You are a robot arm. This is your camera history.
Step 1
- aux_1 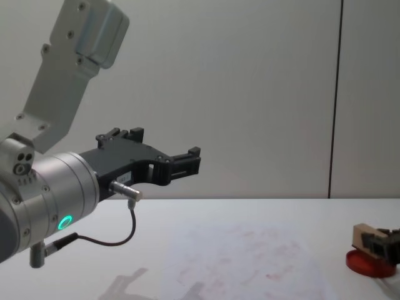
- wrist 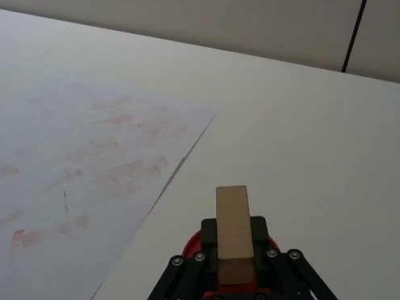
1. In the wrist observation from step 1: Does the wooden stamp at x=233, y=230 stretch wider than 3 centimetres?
no
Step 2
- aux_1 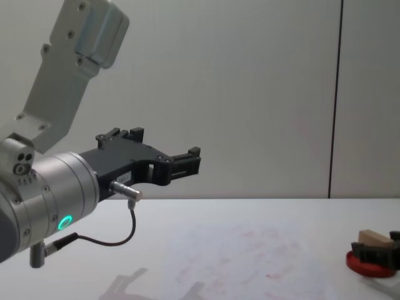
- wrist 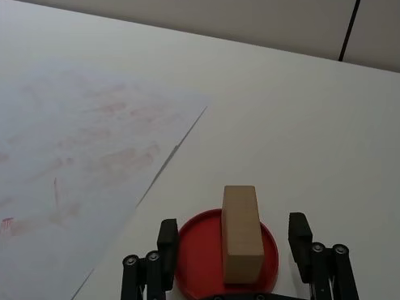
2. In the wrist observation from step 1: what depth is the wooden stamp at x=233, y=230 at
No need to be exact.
The wooden stamp at x=233, y=230 sits about 17 centimetres away.
